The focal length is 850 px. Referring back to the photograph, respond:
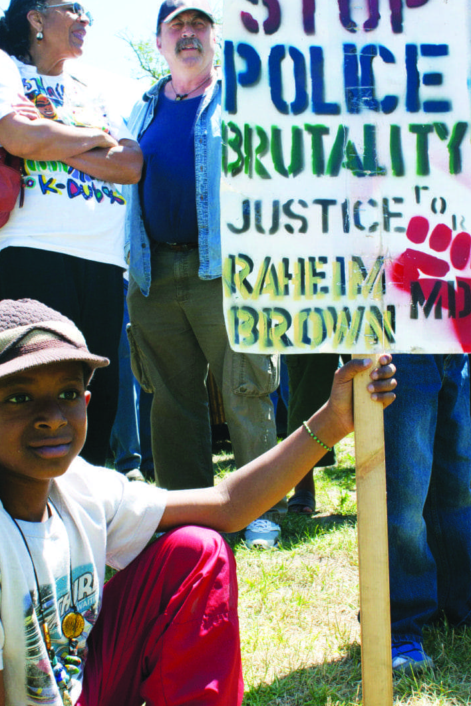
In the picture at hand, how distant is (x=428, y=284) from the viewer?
5.70 feet

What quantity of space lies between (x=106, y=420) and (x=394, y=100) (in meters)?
1.74

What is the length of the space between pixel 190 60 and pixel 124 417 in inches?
77.1

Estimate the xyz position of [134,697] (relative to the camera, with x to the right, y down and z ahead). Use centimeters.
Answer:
(-21, 71, 176)

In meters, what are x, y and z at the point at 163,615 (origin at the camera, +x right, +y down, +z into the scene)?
(-0.14, 0.51, 1.63)

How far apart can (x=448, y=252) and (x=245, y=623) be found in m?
1.46

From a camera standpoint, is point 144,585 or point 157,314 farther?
point 157,314

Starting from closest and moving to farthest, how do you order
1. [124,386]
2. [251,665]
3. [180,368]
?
[251,665] → [180,368] → [124,386]

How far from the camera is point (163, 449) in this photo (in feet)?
11.4

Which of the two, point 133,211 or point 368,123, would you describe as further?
point 133,211

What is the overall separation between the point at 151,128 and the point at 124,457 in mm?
1863

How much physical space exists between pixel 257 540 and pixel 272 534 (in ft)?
0.26

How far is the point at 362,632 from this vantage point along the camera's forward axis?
1.64 meters

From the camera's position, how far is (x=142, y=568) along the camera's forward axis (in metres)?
1.71

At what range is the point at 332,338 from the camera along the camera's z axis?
1.72 metres

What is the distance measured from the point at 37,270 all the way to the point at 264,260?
4.41 feet

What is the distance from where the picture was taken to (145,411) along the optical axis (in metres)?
5.47

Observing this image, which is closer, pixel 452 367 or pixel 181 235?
pixel 452 367

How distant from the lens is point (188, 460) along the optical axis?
3471 millimetres

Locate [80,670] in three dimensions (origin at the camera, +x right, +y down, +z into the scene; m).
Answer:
(-0.30, 0.60, 1.62)

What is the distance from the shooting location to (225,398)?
11.1ft

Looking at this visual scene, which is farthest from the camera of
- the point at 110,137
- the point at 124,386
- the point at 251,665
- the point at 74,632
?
the point at 124,386

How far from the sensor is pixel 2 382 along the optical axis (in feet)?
4.94
